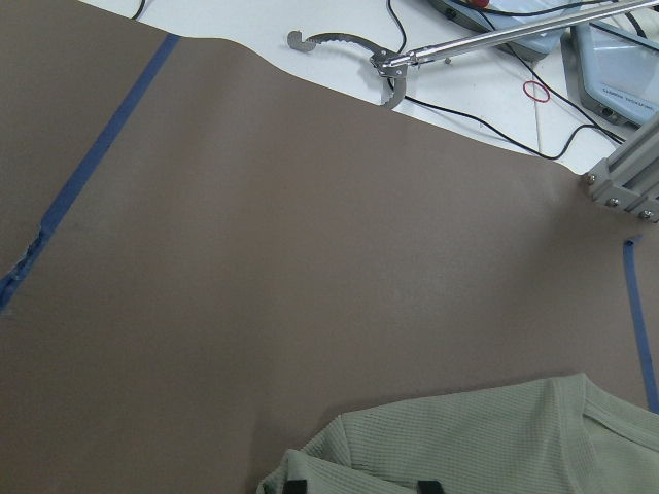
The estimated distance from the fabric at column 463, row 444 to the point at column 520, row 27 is 0.604 meters.
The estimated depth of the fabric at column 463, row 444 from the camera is 0.269 meters.
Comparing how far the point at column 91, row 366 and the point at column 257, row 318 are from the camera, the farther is the point at column 257, row 318.
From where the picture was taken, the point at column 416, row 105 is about 0.594 meters away.
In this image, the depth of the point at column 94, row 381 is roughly 0.238 meters.
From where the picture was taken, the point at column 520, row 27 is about 0.662 meters away.
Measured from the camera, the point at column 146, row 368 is 0.247 meters away.
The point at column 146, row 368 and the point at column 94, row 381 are 0.025 meters apart.
